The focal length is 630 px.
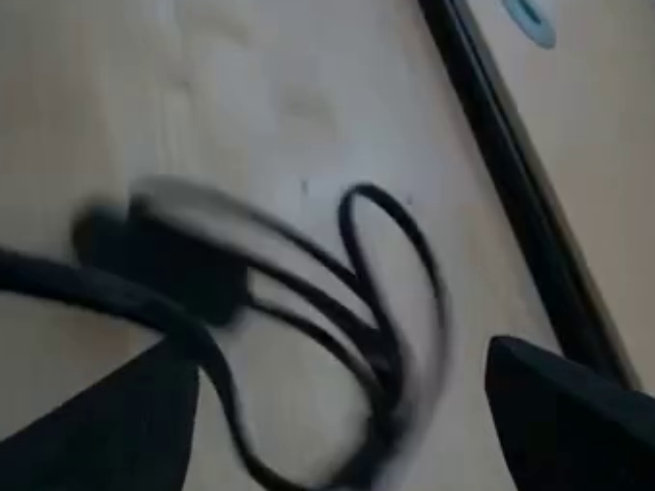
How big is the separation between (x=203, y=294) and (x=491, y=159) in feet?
0.81

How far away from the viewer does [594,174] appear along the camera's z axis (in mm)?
516

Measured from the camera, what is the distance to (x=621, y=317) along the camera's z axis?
0.42 m

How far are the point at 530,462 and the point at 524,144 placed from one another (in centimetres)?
40.1

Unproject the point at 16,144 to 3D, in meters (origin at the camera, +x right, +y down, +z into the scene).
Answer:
(-0.109, -0.036, 0.212)

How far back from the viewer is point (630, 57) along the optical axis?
29.89 inches

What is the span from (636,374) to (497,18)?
1.049ft

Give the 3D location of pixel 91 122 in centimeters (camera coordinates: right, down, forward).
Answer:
(-9.1, -4.7, 23.7)

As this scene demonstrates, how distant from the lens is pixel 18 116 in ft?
0.71

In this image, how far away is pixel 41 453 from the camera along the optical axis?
6.2 centimetres

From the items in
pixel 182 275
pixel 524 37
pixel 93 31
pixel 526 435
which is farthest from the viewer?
pixel 524 37

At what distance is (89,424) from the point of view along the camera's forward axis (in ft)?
0.23

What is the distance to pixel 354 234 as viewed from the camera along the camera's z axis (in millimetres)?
301

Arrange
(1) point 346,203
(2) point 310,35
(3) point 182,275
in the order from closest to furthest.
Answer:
(3) point 182,275 < (1) point 346,203 < (2) point 310,35

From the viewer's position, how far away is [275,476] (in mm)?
214

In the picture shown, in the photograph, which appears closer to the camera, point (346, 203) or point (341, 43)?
point (346, 203)

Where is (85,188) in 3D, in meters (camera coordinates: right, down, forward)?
(-0.087, -0.021, 0.221)

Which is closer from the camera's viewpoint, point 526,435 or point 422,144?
point 526,435

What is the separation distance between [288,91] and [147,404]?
26.5 cm

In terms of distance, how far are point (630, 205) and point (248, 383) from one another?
16.45 inches

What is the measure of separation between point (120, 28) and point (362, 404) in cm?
19.2

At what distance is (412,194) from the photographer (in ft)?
1.14

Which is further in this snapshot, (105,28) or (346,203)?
(346,203)
